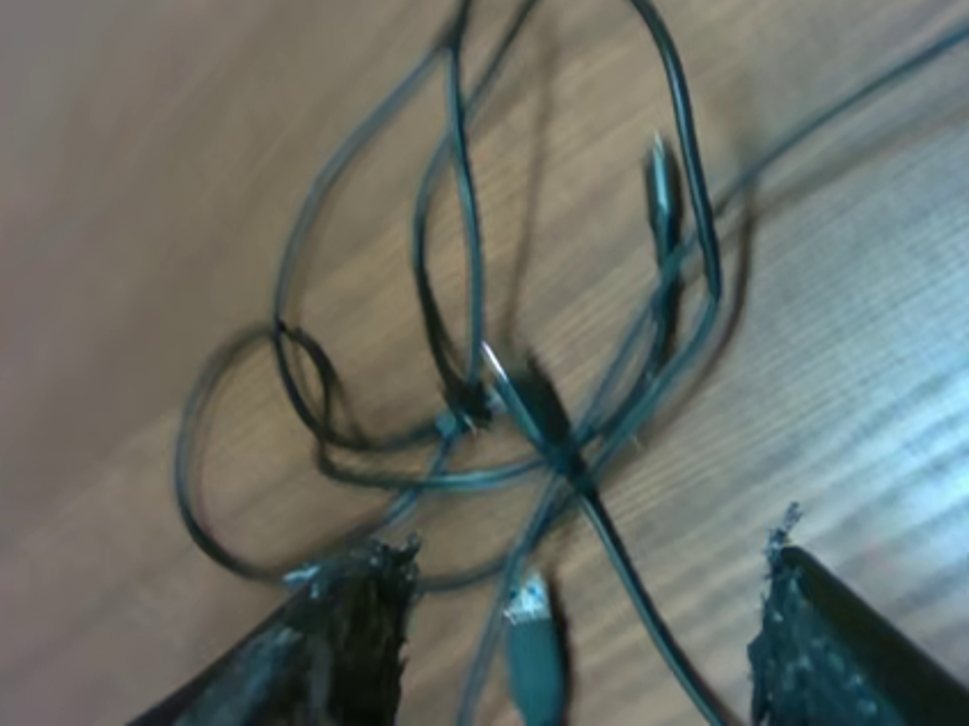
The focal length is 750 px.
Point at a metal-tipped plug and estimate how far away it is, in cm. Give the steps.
Position in the image: (537, 646)
Edge pixels: (506, 651), (563, 646)
Span in the image = √((563 - 506)² + (651 - 646)²) = 57 px
Physical span ≈ 1.7 cm
Depth = focal length × physical span / span in the image = 750 × 1.7 / 57 = 22.4 cm
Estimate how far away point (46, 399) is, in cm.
48.9
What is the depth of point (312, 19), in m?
0.41
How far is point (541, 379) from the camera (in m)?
0.25
